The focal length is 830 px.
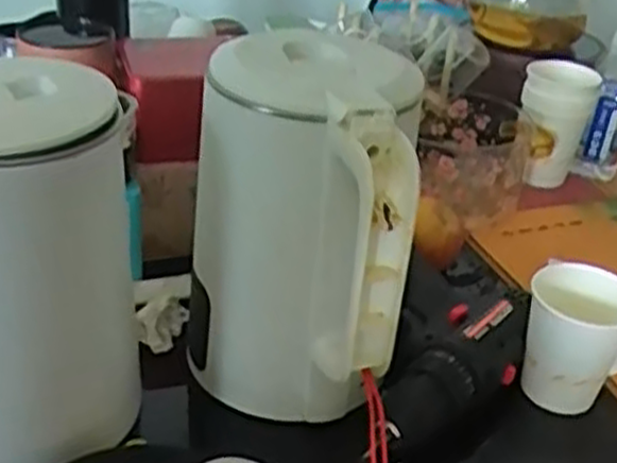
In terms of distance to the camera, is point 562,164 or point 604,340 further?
point 562,164

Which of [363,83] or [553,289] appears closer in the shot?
[363,83]

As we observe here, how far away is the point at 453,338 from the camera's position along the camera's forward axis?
0.574 metres

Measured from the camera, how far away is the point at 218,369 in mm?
546

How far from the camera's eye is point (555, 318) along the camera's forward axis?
0.552m

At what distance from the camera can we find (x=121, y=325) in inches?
21.46

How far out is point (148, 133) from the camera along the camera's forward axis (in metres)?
0.650

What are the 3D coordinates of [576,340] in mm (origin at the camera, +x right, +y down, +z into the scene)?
(178, 72, 548)

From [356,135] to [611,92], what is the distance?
20.38 inches

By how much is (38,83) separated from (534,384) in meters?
0.374

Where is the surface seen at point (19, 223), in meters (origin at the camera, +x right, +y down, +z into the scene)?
(-0.151, -0.004, 0.434)

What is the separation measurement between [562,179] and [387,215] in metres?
0.488

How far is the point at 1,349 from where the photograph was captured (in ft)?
1.776

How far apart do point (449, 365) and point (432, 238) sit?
16.0cm

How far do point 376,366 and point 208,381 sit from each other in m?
0.130

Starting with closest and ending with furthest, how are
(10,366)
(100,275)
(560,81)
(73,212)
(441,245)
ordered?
(73,212) → (100,275) → (10,366) → (441,245) → (560,81)

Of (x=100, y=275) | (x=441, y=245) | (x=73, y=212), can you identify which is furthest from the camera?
(x=441, y=245)

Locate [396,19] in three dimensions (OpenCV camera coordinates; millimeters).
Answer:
(126, -303, 1180)

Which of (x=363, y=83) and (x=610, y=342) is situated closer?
(x=363, y=83)

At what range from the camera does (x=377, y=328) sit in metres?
0.469

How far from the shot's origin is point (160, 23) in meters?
0.832

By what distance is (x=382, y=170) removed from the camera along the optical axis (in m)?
0.436

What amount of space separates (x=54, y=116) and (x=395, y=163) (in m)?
0.176
